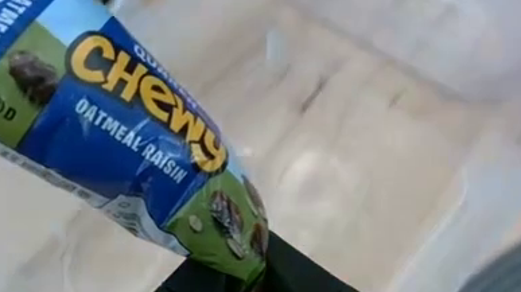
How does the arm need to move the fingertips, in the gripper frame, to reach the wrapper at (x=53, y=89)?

left: 33mm, up: 45mm, back: 29mm

